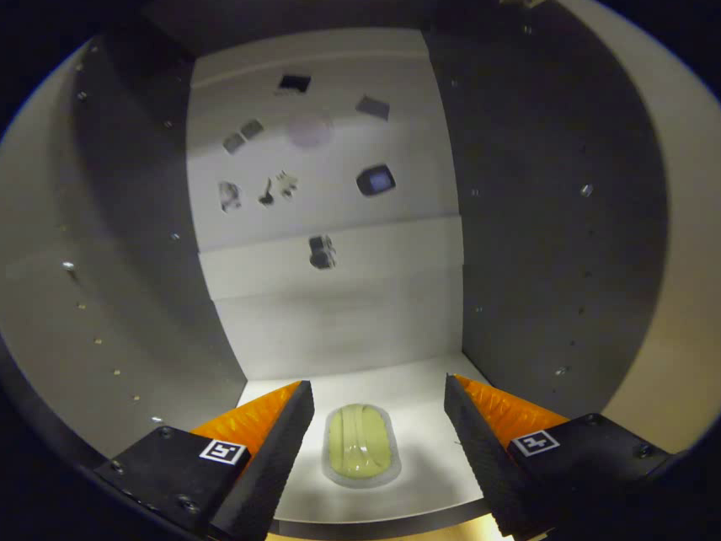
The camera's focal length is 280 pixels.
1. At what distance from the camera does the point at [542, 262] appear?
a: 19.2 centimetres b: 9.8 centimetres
a: 19.2 centimetres
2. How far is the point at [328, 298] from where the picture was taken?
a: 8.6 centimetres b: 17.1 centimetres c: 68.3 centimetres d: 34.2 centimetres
d: 34.2 centimetres
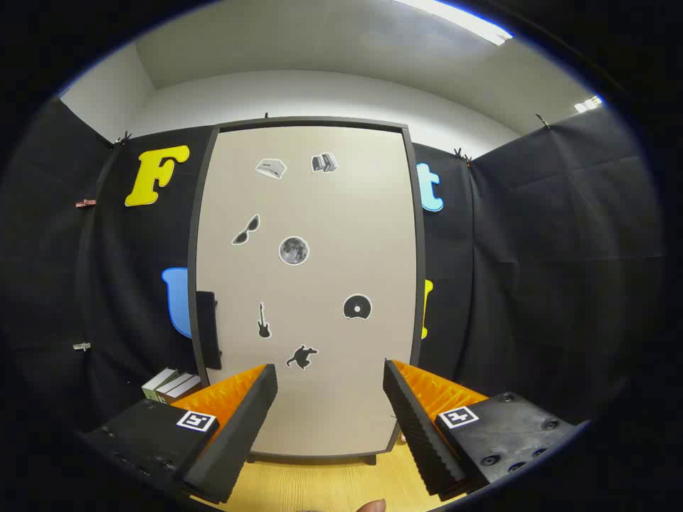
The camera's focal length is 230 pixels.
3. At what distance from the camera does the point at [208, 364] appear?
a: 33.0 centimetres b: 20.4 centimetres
a: 33.0 centimetres
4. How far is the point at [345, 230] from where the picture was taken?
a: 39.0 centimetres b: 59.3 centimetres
a: 39.0 centimetres
